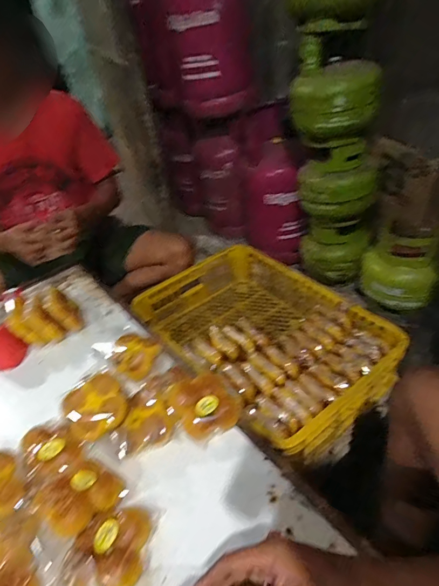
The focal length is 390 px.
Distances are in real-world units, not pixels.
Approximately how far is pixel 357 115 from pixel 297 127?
20.5cm

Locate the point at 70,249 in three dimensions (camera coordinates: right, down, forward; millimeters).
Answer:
(-382, -112, 999)

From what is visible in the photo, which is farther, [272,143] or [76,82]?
[76,82]

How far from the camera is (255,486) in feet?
2.133

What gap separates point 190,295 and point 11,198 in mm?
604

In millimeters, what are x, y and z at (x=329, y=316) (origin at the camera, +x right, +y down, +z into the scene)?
(284, 61, 1005)

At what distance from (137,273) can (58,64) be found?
1592mm

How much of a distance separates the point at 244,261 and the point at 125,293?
0.384 m

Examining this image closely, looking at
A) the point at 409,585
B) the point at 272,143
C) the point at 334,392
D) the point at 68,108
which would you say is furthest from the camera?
the point at 272,143

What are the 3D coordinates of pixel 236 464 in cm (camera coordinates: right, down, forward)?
(3.0, 29.9, 67.6)

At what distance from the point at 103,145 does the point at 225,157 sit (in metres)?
0.523

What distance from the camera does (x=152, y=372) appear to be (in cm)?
83.6

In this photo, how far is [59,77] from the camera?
6.976 ft

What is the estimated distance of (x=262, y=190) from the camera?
150.3 cm

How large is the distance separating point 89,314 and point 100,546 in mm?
592

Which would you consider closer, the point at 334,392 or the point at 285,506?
the point at 285,506

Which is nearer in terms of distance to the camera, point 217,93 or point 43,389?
point 43,389

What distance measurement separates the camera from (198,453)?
69.6 centimetres

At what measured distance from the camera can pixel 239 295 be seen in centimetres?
123.3

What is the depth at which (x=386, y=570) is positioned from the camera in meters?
0.352

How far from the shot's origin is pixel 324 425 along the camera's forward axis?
2.499 ft

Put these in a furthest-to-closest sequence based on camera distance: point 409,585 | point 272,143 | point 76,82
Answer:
point 76,82 > point 272,143 > point 409,585

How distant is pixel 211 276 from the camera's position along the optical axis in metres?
1.269
